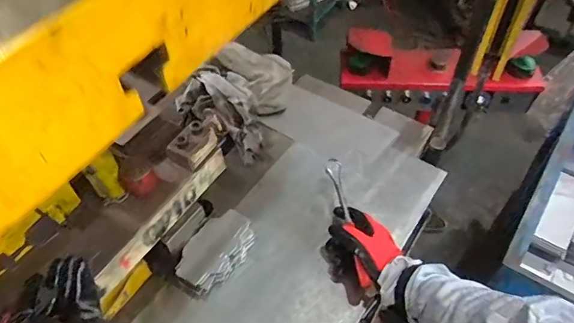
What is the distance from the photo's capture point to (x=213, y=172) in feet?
2.16

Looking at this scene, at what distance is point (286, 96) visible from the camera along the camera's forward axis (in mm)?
888

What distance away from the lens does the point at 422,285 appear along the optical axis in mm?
529

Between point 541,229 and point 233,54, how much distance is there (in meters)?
1.10

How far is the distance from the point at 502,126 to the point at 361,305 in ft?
3.76

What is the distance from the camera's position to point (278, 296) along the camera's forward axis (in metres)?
0.64

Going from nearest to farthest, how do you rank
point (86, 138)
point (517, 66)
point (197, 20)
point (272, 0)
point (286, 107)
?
point (86, 138) < point (197, 20) < point (272, 0) < point (286, 107) < point (517, 66)

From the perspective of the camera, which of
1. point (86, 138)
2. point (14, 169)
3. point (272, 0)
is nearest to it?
point (14, 169)

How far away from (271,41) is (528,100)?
915 mm

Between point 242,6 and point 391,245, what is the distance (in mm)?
402

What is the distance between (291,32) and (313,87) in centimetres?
182.7

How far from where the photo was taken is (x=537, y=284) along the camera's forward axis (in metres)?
1.05

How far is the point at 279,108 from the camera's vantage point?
869mm

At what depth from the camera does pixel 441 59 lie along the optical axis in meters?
1.34

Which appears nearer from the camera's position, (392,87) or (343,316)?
(343,316)

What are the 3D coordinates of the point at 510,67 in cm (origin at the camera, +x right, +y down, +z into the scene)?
(63.5, -26.7, 127.8)

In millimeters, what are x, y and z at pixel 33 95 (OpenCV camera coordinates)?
(-128, -33, 227)

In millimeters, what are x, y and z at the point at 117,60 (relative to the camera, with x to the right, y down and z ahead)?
(-99, -59, 263)

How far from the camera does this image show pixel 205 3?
306 millimetres

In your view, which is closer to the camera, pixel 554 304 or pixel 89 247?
pixel 554 304

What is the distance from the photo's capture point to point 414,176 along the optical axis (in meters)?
0.77

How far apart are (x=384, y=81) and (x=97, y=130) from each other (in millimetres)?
1102

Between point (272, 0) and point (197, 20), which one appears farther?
point (272, 0)
